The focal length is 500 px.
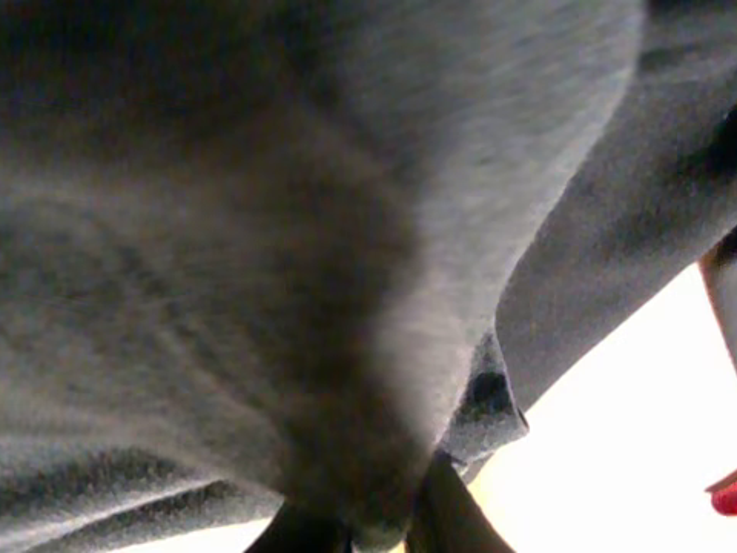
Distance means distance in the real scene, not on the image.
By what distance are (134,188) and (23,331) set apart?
3.3cm

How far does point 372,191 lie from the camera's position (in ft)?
0.213

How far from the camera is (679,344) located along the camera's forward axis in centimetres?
10.8

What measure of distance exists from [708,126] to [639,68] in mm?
18

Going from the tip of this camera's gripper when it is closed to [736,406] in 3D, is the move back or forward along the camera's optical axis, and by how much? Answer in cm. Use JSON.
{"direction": "forward", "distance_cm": 3.4}

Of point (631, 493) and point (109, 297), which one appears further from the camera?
point (631, 493)

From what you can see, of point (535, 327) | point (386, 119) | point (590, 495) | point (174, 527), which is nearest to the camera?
point (386, 119)

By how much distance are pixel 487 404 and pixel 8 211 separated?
86mm

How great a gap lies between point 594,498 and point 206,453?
0.129 m

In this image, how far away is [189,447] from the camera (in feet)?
0.314

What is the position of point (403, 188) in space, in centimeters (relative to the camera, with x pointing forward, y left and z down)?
(6.5, -0.5, -1.1)

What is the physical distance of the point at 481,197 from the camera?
0.068 meters

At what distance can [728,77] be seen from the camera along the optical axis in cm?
6.4

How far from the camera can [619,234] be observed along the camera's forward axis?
8.0cm

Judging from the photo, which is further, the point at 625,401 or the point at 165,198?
the point at 625,401

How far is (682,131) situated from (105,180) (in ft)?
0.260

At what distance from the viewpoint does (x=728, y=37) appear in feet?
0.198

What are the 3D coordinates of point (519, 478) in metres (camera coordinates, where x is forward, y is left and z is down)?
(0.145, -0.044, 0.059)

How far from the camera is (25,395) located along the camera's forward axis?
0.085 m

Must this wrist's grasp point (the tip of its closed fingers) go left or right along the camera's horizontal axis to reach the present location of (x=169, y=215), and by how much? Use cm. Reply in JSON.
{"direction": "left", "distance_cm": 2.8}

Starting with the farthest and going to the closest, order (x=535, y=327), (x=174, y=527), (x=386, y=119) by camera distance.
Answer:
(x=174, y=527) → (x=535, y=327) → (x=386, y=119)

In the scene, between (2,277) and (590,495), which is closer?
(2,277)

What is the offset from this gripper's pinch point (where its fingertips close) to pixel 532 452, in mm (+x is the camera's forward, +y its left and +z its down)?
(40, -43, 13)

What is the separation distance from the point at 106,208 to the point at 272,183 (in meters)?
0.023

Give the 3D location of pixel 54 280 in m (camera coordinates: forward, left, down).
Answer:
(0.073, 0.046, 0.001)

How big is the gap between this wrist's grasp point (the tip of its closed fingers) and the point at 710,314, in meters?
0.075

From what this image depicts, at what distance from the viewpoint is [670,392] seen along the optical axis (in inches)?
4.77
